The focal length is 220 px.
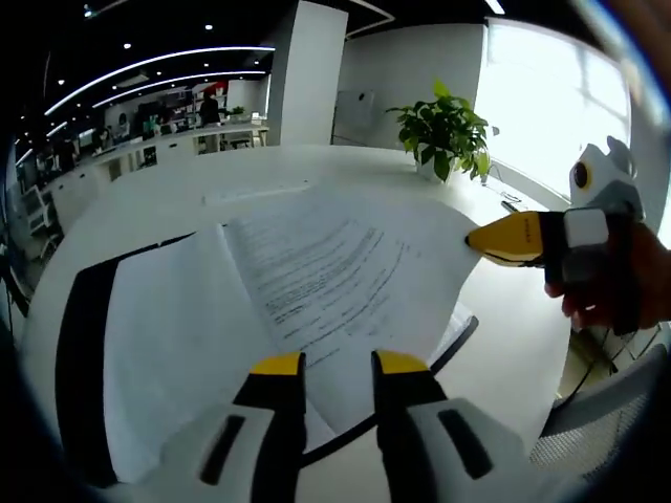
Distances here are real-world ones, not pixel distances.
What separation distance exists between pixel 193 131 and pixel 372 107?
2.426 m

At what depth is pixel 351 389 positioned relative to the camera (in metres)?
0.138

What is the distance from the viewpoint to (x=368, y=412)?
12.5 cm

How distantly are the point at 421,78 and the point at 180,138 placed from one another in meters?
2.777

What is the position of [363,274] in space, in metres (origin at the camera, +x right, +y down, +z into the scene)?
(0.027, 0.024, 0.240)

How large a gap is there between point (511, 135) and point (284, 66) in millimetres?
2621

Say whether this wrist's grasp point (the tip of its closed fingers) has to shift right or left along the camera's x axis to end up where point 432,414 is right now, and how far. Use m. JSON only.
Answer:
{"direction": "right", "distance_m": 0.026}

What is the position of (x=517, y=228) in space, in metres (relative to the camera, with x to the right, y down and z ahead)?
(0.097, -0.012, 0.090)

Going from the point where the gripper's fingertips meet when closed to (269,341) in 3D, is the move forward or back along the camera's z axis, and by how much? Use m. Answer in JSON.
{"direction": "forward", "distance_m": 0.047}

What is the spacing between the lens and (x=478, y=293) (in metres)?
0.252

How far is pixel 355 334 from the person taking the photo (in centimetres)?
17.7

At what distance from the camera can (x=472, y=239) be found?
0.112m

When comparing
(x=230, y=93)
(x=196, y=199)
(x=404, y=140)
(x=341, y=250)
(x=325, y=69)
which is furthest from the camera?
(x=230, y=93)

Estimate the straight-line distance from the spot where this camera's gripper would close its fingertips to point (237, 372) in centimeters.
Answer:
8.8

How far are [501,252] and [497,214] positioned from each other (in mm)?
638

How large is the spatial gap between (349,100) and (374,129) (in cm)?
71.4

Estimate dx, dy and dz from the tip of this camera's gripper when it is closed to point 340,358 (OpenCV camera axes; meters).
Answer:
(-0.002, 0.025, 0.042)

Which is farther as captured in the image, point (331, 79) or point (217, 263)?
point (331, 79)

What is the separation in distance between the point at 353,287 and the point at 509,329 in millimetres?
206

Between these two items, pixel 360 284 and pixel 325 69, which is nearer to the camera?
pixel 360 284

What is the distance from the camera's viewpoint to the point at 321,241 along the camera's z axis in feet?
0.932

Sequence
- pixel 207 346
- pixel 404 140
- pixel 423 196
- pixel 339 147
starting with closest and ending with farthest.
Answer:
pixel 207 346 < pixel 423 196 < pixel 404 140 < pixel 339 147

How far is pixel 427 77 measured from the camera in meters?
1.892

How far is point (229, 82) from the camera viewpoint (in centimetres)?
442.0

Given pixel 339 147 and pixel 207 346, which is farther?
pixel 339 147

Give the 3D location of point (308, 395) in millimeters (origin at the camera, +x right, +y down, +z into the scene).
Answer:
(-21, 101, 131)

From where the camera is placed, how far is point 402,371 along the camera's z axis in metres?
0.086
